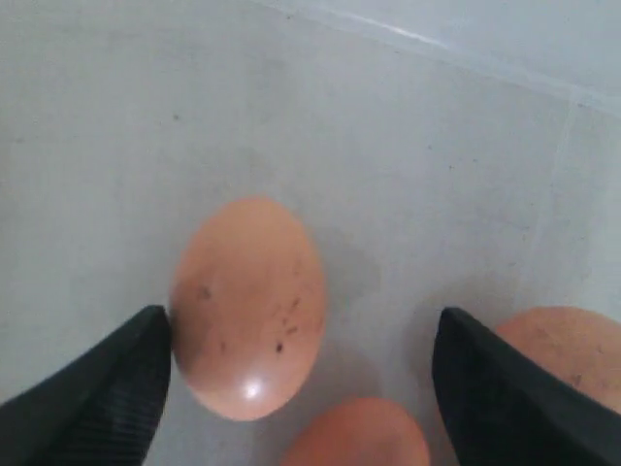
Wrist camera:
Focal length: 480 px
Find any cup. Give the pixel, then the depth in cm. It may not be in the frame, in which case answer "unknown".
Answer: unknown
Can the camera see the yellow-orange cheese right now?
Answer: no
point 105,174 vs the egg at pixel 246,306, which is further away
Reply in plain English. It may not be in the frame, in which case answer "unknown".
Answer: Point 105,174 sits farther back.
